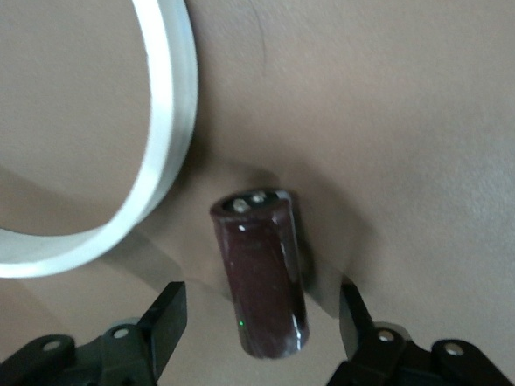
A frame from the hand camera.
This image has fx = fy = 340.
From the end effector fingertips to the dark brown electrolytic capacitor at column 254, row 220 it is 0.07 meters.
